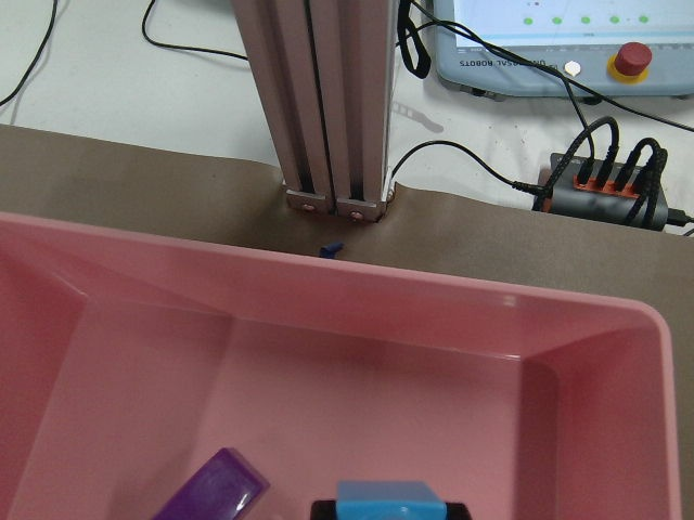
Quick check: how far is the surface at [394, 447] from the small blue block @ [389, 502]? Roughly is fine. 6in
Quick check: how far is the surface at [235, 342] from the surface at [639, 64]? Roughly is fine. 17in
Quick check: how far is the surface at [241, 85] from the surface at [466, 70]? Roughly is fine. 9in
Quick check: how far is the surface at [323, 431] from the surface at [558, 43]? Roughly is fine. 17in
Say the depth of the small blue block @ [389, 502]. Roughly is fine. 6in
Along the viewing direction, how far away is the surface at [241, 85]? Roughly is fine. 21in
Quick one: depth of the surface at [639, 64]? Roughly is fine. 18in
How do the surface at [558, 43] and the surface at [394, 447] compare, which is closer to the camera? the surface at [394, 447]
